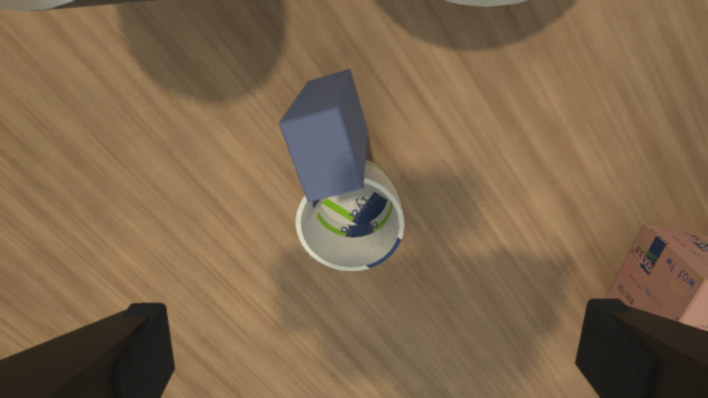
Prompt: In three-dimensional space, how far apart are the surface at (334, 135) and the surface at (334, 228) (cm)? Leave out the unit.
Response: 9.6

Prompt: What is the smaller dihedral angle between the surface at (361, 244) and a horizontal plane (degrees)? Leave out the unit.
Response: 82

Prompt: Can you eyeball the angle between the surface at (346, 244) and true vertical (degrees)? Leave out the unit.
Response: 8

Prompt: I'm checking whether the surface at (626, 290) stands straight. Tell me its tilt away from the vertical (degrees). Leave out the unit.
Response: 0

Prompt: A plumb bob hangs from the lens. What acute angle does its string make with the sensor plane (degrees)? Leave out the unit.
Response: 64

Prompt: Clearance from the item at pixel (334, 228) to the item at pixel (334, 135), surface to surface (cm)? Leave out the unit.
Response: 0.6

